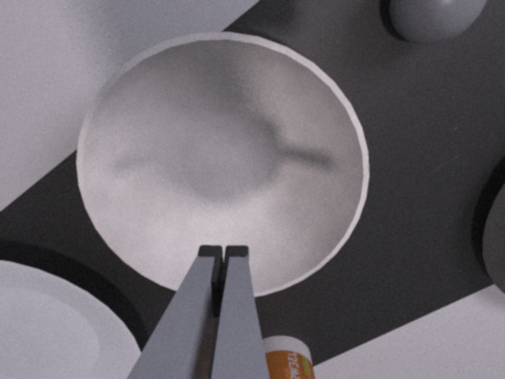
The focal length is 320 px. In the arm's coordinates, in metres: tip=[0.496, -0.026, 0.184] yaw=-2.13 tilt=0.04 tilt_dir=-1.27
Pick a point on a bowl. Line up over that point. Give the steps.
Bowl: pixel (222, 159)
Going straight down, the gripper lands at: (235, 152)
Error right in the picture ≈ -0.009 m
Error up in the picture ≈ -0.006 m
Picture right, in the arm's axes = (cos(yaw), sin(yaw)) = (cos(-2.13), sin(-2.13)) = (-0.531, -0.848)
Picture up, in the arm's axes = (-sin(yaw), cos(yaw)) = (0.848, -0.531)
Move = error right × picture right + error up × picture up = -0.009 × (-0.531, -0.848) + (-0.006) × (0.848, -0.531) = (0.000, 0.011) m
Target = tip + move = (0.496, -0.026) + (0.000, 0.011) = (0.496, -0.015) m
Length of the move = √(0.000² + 0.011²) = 0.011 m
Already lined up (within 0.02 m)? 0.011 < 0.02, so yes
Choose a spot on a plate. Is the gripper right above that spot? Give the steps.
Plate: pixel (58, 330)
Going straight down, the gripper lands at: (235, 152)
Error right in the picture ≈ -0.159 m
Error up in the picture ≈ -0.163 m
Picture right, in the arm's axes = (cos(yaw), sin(yaw)) = (cos(-2.13), sin(-2.13)) = (-0.531, -0.848)
Picture up, in the arm's axes = (-sin(yaw), cos(yaw)) = (0.848, -0.531)
Move = error right × picture right + error up × picture up = -0.159 × (-0.531, -0.848) + (-0.163) × (0.848, -0.531) = (-0.054, 0.221) m
Target = tip + move = (0.496, -0.026) + (-0.054, 0.221) = (0.442, 0.195) m
Length of the move = √((-0.054)² + 0.221²) = 0.228 m
Lined up (within 0.02 m)? 0.228 ≥ 0.02, so no
